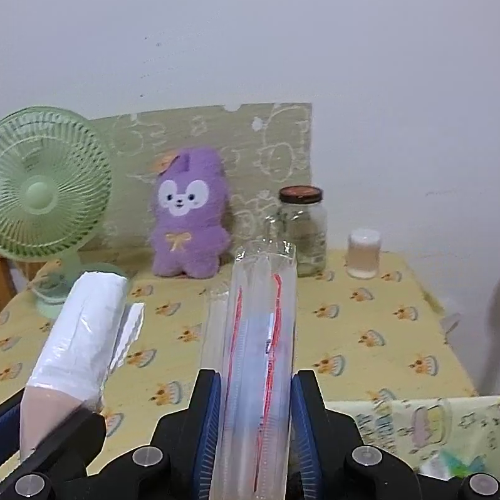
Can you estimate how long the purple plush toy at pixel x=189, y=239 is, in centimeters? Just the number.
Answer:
22.5
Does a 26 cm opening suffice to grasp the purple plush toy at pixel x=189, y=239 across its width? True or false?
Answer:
True.
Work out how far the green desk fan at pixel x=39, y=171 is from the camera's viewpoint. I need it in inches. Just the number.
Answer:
16.4
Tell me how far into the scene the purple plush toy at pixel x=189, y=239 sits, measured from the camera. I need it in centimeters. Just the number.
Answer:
62.5
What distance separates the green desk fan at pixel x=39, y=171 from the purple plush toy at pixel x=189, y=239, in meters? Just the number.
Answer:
0.273
